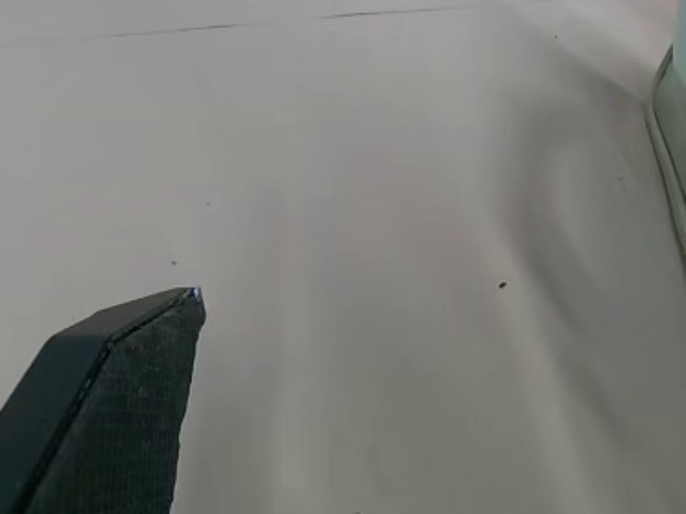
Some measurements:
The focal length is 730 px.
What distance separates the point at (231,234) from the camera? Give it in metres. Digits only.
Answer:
0.213
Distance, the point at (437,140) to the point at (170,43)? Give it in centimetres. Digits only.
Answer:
10.9
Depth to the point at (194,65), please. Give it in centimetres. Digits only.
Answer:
27.5
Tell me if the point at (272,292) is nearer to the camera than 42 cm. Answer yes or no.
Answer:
Yes.
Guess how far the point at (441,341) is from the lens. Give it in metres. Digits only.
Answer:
0.206
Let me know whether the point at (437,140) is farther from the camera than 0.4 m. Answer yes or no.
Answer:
No.
